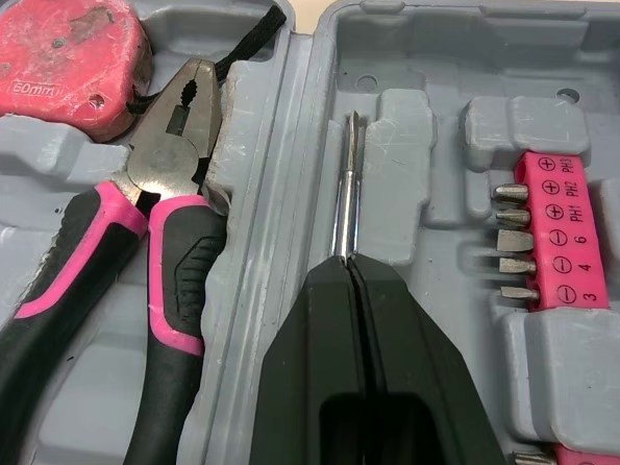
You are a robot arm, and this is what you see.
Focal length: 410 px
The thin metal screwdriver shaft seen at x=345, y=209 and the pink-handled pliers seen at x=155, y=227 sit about 5 centimetres from each other.
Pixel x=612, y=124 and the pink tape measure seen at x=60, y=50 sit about 19 centimetres from each other.
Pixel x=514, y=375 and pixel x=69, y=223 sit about 12 centimetres from each other.
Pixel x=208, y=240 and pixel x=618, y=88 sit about 15 centimetres from each other.
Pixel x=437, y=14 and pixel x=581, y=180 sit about 8 centimetres from each other.
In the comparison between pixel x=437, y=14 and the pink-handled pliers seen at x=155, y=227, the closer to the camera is the pink-handled pliers seen at x=155, y=227.
